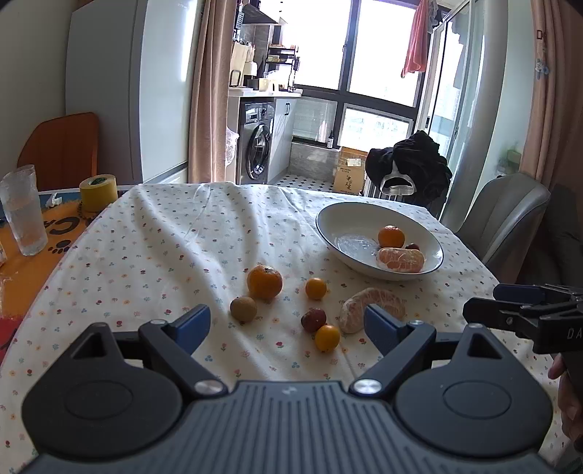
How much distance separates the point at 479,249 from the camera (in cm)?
104.9

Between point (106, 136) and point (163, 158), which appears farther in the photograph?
point (163, 158)

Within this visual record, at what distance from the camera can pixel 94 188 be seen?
40.2 cm

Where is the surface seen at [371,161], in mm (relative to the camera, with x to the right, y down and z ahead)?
(413, -403, 1257)

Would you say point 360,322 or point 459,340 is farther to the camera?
point 360,322

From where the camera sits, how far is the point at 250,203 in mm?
480

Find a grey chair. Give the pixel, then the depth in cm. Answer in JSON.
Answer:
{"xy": [503, 219], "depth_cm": 91.5}

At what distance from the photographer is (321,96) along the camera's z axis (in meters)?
2.54

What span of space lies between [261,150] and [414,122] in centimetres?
165.2

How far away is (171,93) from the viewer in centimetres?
90.6

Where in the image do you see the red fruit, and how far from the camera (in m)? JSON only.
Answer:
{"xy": [313, 320], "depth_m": 0.262}

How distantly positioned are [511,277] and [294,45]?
2777 mm

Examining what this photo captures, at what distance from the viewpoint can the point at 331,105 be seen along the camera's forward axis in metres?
2.60

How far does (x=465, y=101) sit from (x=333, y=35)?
5.783ft

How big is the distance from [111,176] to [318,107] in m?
2.65

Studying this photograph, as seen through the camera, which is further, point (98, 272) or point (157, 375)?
point (98, 272)

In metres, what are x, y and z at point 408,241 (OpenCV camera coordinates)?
(0.206, -0.003, 0.434)

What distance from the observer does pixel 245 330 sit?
0.857ft

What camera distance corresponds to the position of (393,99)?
7.693ft
